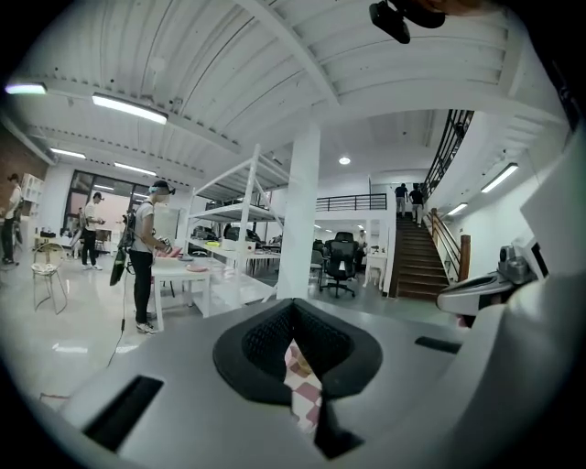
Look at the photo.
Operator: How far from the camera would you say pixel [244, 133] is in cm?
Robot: Pixel [244, 133] sits about 197 cm away.
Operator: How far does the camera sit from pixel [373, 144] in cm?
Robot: It's 446 cm away.
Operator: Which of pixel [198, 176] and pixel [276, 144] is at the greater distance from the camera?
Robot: Farther: pixel [198, 176]
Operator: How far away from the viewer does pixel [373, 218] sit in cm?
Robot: Maybe 569 cm.
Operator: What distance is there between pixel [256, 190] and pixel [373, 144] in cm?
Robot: About 542 cm.
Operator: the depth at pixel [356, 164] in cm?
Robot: About 567 cm.
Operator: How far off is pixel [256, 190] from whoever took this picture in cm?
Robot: 184 cm from the camera.
